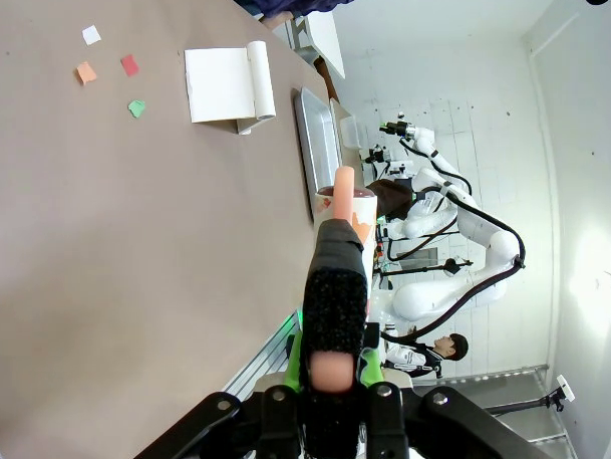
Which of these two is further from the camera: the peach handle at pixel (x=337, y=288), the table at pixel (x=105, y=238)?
the table

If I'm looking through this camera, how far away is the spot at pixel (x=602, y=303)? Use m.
2.477 metres

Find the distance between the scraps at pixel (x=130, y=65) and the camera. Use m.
0.326 metres

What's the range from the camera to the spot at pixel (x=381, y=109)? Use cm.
387.4 centimetres

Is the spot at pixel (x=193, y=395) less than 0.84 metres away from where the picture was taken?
yep

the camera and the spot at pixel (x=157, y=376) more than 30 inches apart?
nope

